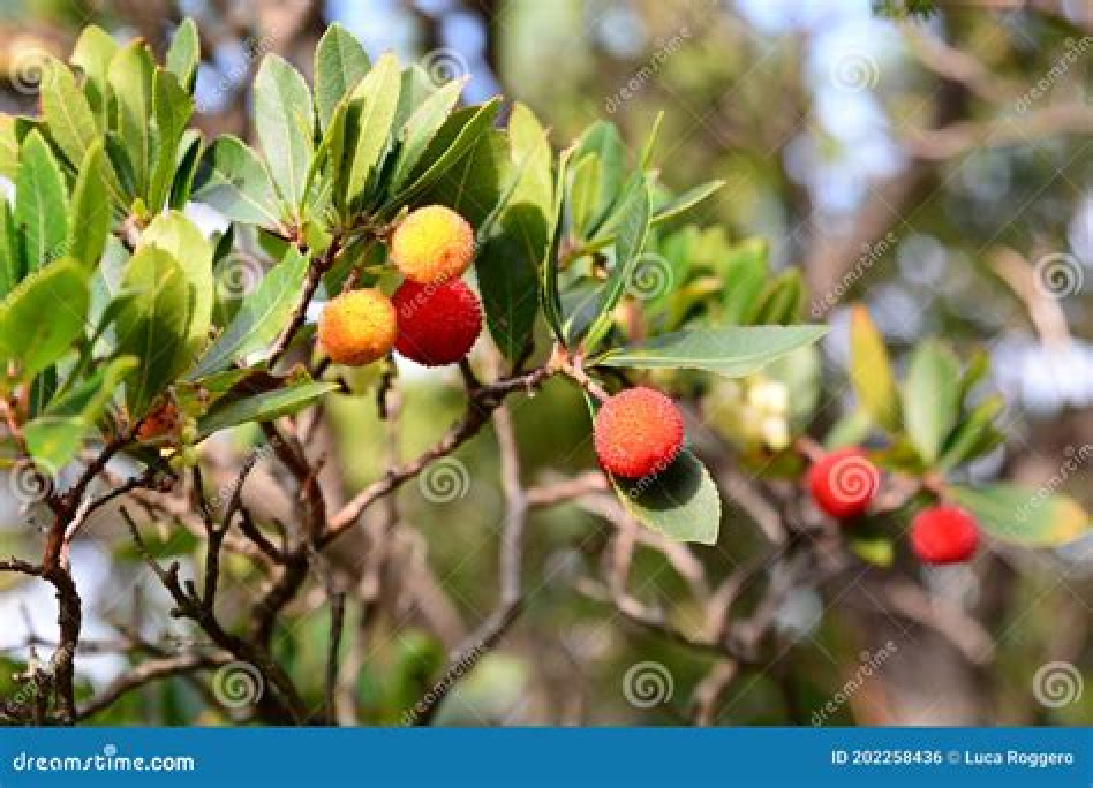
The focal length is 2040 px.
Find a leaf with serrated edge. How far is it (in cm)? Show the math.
Position in the image: (715, 349)
Opposite edges: (591, 362), (826, 330)
Span in the image = sqrt((826 - 591)^2 + (362 - 330)^2) = 237 px
True span ≈ 5.7 cm
Depth = focal length * true span / span in the image = 2040 * 5.7 / 237 = 49.1 cm
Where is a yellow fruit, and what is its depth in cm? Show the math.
Position in the image: (432, 245)
Opposite edges: (393, 256), (473, 233)
Span in the image = sqrt((473 - 393)^2 + (256 - 233)^2) = 83 px
True span ≈ 1.9 cm
Depth = focal length * true span / span in the image = 2040 * 1.9 / 83 = 46.7 cm
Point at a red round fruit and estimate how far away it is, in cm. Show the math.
Position in the image: (637, 434)
Opposite edges: (600, 464), (672, 402)
Span in the image = sqrt((672 - 600)^2 + (464 - 402)^2) = 95 px
True span ≈ 2.2 cm
Depth = focal length * true span / span in the image = 2040 * 2.2 / 95 = 47.2 cm
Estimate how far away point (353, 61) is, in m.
0.489
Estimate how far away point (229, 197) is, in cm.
51.8
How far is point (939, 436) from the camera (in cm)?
69.5
